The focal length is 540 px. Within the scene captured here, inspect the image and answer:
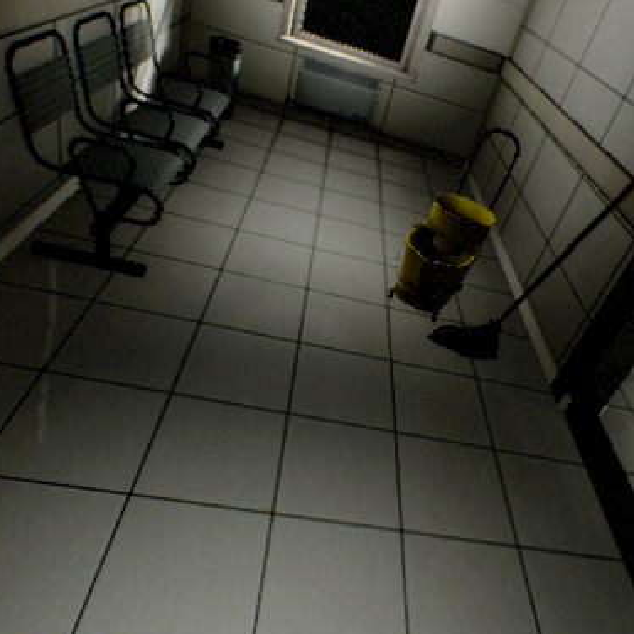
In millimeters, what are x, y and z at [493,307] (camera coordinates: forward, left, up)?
(3561, -1219, 64)

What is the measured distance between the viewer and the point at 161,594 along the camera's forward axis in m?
1.77

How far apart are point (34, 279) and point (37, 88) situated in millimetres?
892

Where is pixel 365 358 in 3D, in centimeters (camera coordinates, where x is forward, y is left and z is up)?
(286, -27, -22)

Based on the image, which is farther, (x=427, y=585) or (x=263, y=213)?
(x=263, y=213)

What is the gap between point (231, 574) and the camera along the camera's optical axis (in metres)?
1.86

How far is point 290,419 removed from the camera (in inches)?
95.8

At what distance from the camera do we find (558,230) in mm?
3318

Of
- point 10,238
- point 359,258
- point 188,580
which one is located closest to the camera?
point 188,580

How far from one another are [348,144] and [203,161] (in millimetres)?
1725

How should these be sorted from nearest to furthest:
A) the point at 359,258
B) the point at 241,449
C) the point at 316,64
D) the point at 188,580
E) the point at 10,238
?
1. the point at 188,580
2. the point at 241,449
3. the point at 10,238
4. the point at 359,258
5. the point at 316,64

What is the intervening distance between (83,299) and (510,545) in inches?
88.3

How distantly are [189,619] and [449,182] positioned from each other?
4.56 m

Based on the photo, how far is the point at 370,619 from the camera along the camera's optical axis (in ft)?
5.93

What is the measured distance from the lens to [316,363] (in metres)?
2.75

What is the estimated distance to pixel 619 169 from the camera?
268 centimetres

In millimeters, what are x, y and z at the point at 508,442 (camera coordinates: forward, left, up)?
(2576, -957, -623)

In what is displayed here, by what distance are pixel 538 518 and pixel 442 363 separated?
0.98 metres

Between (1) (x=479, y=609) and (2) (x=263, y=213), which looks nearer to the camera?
(1) (x=479, y=609)

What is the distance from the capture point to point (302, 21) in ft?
17.1

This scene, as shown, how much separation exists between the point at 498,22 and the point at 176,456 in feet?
15.9

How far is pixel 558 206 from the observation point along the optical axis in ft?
11.1

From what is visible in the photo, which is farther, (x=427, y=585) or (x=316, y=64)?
(x=316, y=64)
